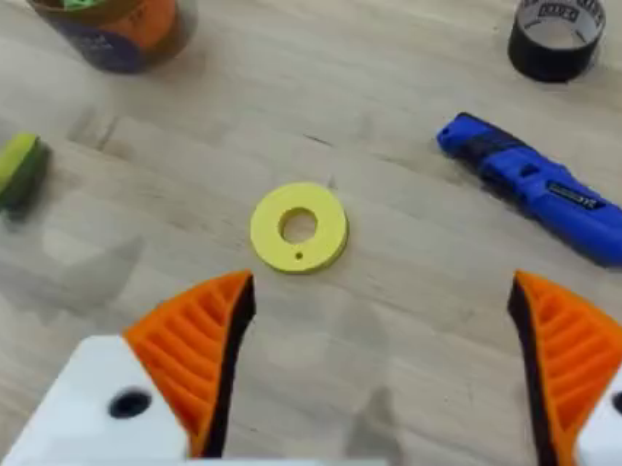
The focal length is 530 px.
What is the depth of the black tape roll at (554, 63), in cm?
49.3
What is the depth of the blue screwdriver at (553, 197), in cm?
45.6
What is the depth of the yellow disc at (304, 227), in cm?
49.7
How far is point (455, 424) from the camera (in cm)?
43.8
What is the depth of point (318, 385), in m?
0.458
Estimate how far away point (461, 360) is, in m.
0.456
